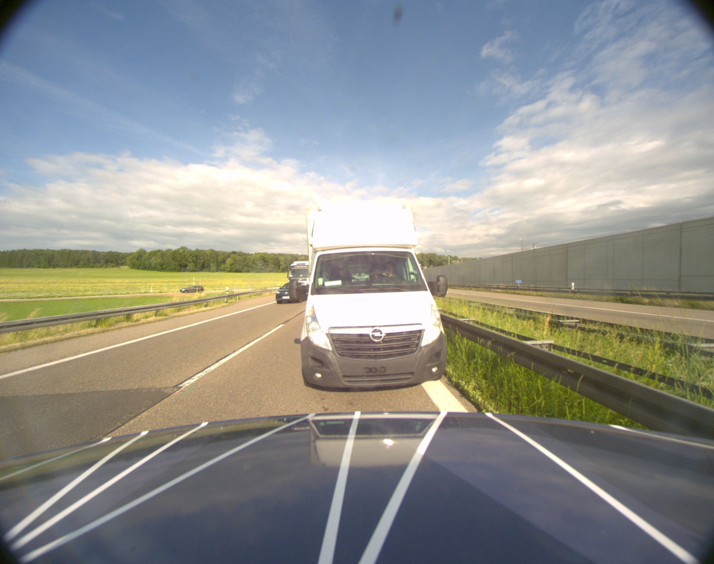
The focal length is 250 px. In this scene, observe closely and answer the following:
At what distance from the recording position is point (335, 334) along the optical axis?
3.05 meters

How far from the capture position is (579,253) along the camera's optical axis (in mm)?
27797

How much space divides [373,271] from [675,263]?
28144 millimetres

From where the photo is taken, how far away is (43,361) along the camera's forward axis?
243 inches

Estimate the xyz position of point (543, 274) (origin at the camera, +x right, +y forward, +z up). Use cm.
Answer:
(2429, 3315, 99)

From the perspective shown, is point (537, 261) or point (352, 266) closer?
point (352, 266)

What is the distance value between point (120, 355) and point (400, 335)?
7583 mm

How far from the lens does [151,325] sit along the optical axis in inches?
448

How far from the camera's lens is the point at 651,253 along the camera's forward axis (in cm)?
2099

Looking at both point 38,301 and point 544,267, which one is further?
point 38,301

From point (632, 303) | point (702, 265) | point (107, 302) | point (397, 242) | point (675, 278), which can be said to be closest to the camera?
point (397, 242)

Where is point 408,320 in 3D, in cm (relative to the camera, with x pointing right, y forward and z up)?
(66, 323, -49)

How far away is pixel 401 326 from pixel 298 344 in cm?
139

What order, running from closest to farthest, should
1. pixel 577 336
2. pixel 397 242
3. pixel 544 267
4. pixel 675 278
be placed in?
pixel 397 242, pixel 577 336, pixel 675 278, pixel 544 267

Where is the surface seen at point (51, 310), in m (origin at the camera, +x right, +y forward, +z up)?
(-35.96, 30.10, -3.34)

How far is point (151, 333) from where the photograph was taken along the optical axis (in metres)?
9.34

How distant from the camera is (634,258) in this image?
879 inches

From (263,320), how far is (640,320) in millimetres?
15851

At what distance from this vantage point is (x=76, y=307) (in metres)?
32.4

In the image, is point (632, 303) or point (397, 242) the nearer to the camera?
point (397, 242)

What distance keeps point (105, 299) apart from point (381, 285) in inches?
2273

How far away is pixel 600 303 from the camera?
18055mm

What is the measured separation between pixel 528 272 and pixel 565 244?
23.2ft
